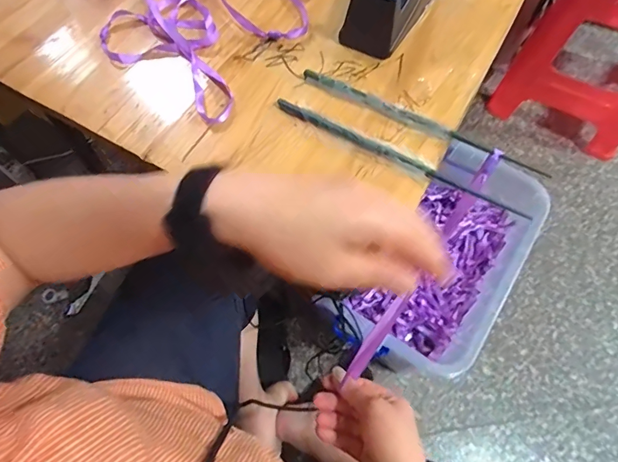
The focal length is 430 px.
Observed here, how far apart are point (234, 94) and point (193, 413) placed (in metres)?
0.327

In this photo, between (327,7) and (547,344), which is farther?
(547,344)

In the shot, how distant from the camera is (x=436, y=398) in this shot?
3.308ft

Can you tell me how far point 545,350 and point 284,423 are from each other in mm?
639

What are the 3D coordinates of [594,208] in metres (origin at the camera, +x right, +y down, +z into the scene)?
(0.737, -0.067, 1.213)

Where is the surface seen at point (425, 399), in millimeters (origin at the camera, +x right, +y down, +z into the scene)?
(246, 363, 1011)

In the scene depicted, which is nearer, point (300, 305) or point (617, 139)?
point (300, 305)

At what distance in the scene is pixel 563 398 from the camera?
1027 millimetres

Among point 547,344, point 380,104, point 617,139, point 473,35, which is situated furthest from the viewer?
point 617,139

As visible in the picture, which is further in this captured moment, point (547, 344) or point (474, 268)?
point (547, 344)

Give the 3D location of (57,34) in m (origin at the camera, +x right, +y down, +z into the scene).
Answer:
(-0.303, -0.237, 0.462)

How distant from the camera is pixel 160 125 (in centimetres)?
39.4

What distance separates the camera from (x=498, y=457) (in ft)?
3.185

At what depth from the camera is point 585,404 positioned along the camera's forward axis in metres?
1.021

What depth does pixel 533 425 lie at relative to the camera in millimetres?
994

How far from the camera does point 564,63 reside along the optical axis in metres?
1.490

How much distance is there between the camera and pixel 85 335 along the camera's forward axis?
42.73 inches

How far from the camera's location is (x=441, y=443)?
0.985m

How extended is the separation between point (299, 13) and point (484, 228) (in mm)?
682

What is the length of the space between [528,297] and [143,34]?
1030 millimetres

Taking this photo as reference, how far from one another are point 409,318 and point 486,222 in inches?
11.68

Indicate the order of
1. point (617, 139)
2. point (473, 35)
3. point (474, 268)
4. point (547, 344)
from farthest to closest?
point (617, 139) > point (547, 344) > point (474, 268) > point (473, 35)

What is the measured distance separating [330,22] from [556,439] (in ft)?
3.166
